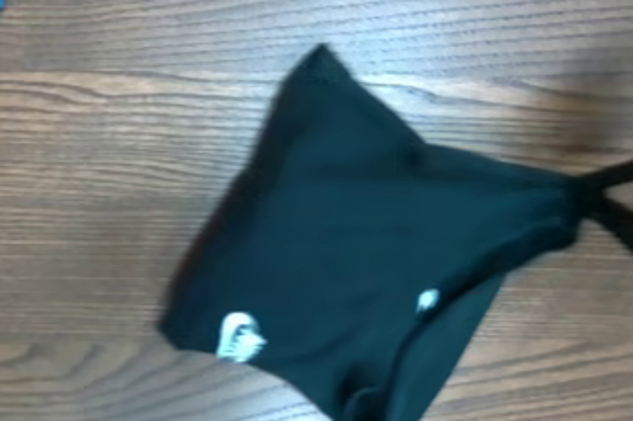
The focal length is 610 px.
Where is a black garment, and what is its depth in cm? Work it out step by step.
Position in the image: (371, 230)
Opposite edges: (301, 391), (437, 147)
Size in the image = √((437 - 301)² + (391 - 147)²) = 279 px
Actual size ≈ 17.2 cm
Distance from the camera = focal length · actual size / size in the image = 610 · 17.2 / 279 = 37.6 cm
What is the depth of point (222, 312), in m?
0.362
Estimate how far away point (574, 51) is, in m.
0.363
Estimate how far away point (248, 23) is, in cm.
34.9
